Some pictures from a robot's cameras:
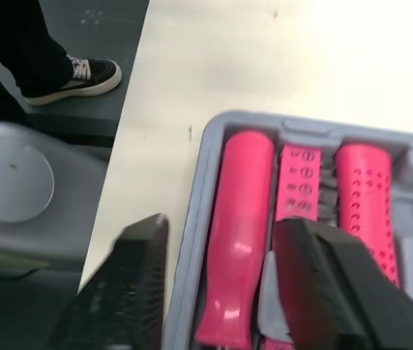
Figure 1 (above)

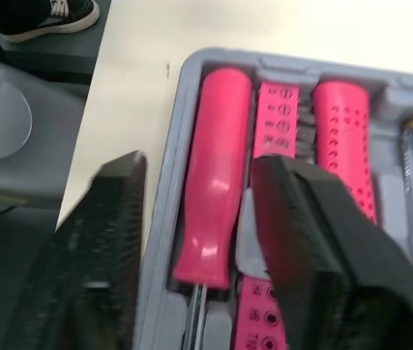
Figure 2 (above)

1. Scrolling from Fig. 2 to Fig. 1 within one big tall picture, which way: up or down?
up
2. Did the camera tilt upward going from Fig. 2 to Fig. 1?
yes
